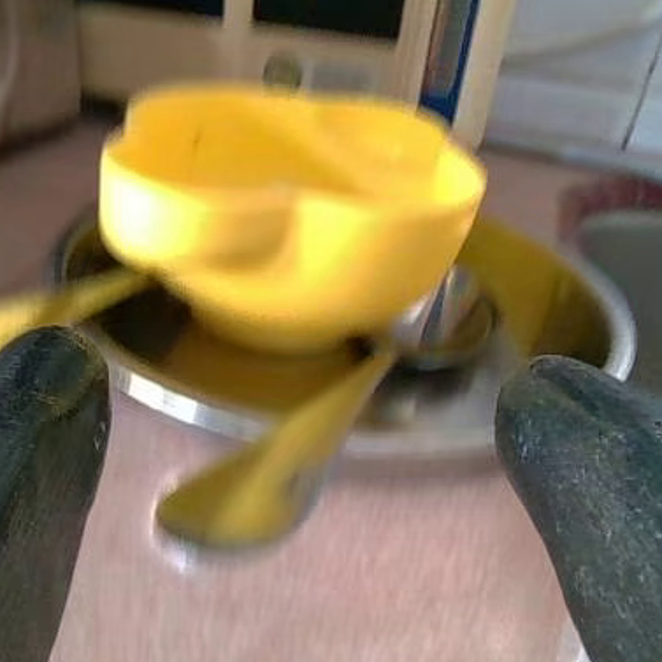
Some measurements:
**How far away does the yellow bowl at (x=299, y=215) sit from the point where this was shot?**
Approximately 0.165 m.

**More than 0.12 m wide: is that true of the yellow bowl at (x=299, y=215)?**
No.

